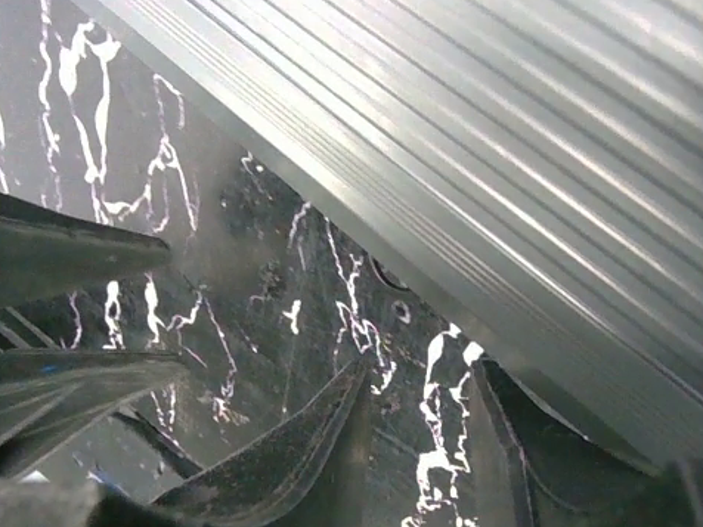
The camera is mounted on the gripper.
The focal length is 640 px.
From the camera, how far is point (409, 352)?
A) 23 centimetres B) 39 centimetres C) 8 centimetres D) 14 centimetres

A

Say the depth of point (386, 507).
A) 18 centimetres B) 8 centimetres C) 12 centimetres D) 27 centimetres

D

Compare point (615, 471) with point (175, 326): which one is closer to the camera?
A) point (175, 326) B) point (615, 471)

B

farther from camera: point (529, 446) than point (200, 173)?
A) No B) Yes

A

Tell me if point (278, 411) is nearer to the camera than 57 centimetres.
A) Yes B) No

A

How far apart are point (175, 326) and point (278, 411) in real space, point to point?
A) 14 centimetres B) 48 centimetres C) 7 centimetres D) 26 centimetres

C

